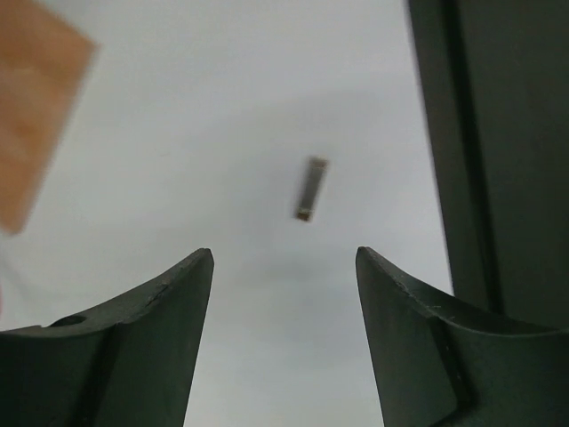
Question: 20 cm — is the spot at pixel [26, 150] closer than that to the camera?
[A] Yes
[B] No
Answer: B

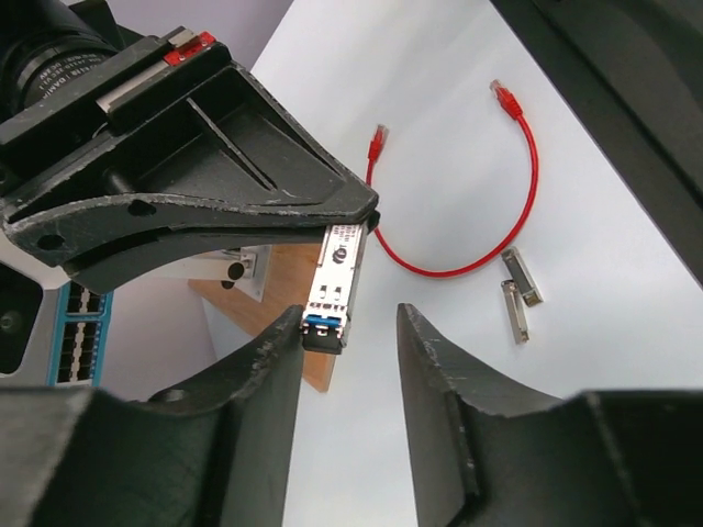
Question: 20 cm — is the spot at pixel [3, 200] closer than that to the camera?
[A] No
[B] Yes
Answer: B

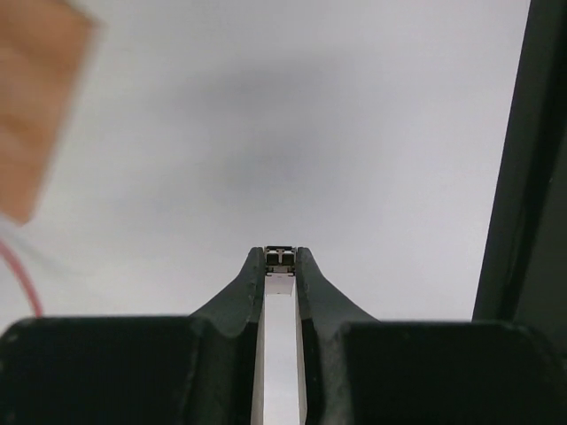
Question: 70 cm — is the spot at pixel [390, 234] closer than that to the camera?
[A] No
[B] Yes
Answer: B

